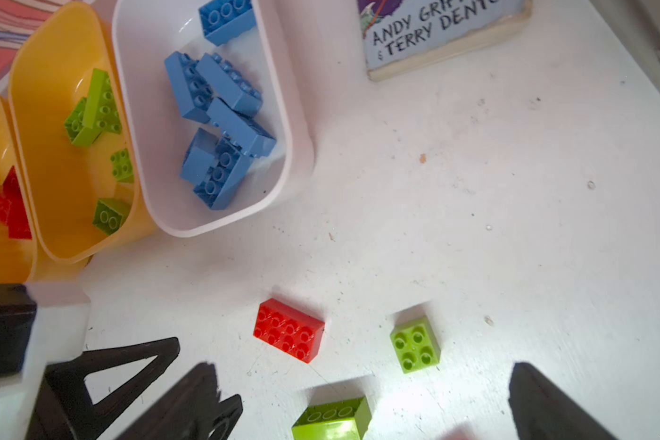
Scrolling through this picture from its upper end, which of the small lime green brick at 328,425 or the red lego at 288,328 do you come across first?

the red lego

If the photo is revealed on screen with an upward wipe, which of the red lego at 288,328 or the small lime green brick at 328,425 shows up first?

the small lime green brick

